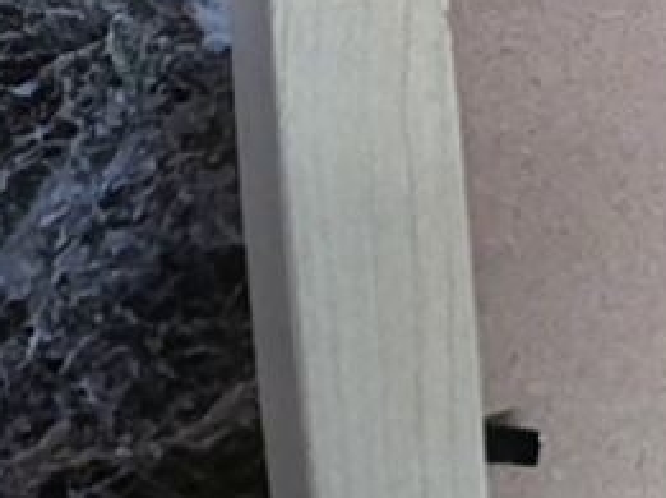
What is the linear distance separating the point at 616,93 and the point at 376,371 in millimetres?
49

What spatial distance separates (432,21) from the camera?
0.087 meters

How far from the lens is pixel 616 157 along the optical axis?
10.5cm

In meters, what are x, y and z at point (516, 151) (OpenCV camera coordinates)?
(0.021, -0.011, 0.101)

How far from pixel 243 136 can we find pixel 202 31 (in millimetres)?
20

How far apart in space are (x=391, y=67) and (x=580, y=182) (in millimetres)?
31

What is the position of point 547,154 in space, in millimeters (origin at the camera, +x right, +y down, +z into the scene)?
(25, -11, 102)

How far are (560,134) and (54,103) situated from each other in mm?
60

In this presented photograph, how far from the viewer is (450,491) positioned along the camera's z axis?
85mm

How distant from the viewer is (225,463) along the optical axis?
0.338 feet

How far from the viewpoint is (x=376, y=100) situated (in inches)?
3.37

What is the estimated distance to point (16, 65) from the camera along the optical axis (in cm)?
9.7

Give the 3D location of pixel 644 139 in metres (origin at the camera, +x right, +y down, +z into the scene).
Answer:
(0.039, -0.014, 0.106)

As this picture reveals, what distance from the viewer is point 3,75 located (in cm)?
9.7

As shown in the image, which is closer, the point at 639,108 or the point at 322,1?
the point at 322,1

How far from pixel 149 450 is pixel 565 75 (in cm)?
6.7

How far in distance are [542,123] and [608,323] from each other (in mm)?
26

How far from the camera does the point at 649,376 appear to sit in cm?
10.4

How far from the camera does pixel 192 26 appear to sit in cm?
10.3
